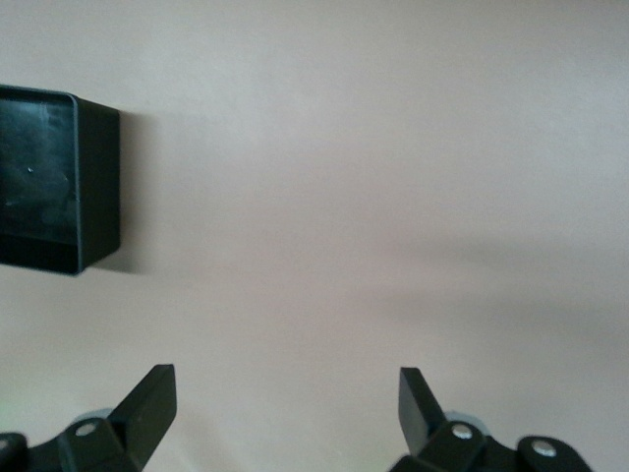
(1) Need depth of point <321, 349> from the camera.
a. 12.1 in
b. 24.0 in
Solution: b
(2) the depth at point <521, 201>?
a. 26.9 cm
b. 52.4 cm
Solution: b
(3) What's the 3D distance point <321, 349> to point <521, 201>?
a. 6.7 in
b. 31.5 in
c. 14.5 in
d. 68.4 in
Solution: c
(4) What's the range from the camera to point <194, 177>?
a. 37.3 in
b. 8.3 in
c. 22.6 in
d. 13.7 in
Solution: c
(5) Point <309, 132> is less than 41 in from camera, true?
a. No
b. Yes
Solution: b
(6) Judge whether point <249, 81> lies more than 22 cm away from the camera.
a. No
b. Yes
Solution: b
